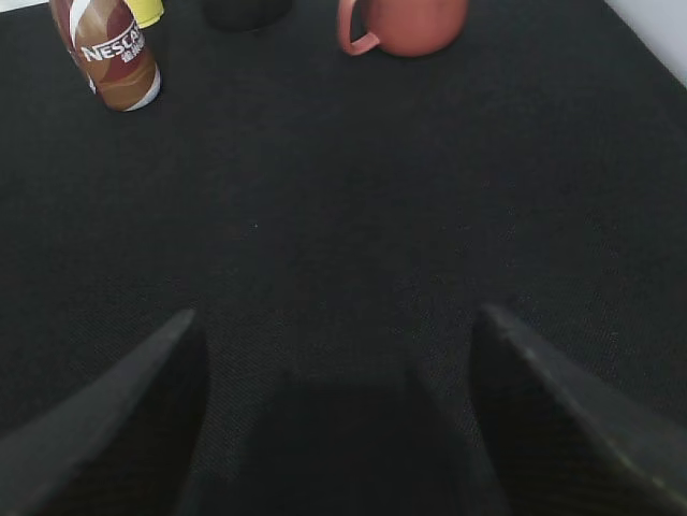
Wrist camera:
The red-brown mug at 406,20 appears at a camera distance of 12.7 in.
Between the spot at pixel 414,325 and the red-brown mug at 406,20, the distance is 7.6 in.
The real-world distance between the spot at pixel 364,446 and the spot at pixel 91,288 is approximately 6.2 in.
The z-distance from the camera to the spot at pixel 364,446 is 7.9 in.
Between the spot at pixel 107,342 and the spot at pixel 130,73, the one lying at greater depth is the spot at pixel 130,73.
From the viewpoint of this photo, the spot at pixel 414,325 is 9.1 in away.
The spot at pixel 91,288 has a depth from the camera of 10.4 in.
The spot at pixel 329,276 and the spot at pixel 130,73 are 7.2 in apart.
